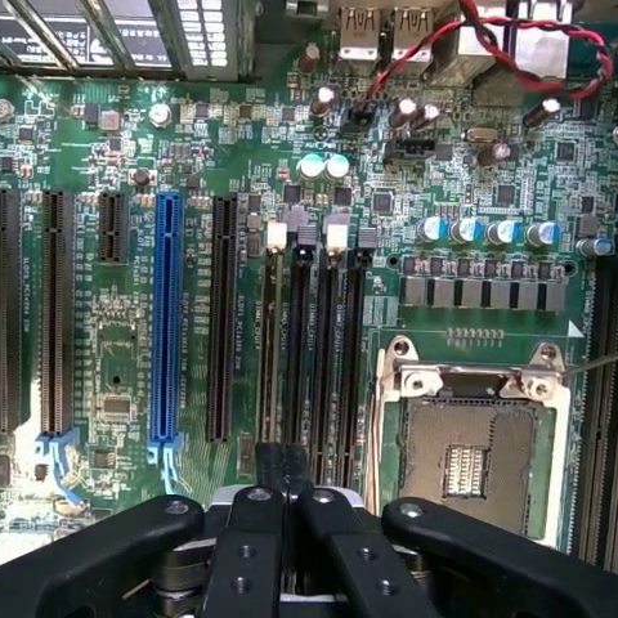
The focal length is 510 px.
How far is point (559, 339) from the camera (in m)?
0.190
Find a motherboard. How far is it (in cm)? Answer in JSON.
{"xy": [138, 156], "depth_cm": 18.6}
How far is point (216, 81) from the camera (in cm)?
18.4
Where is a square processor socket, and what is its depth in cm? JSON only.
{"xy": [471, 451], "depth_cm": 19.2}
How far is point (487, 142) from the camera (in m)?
0.185
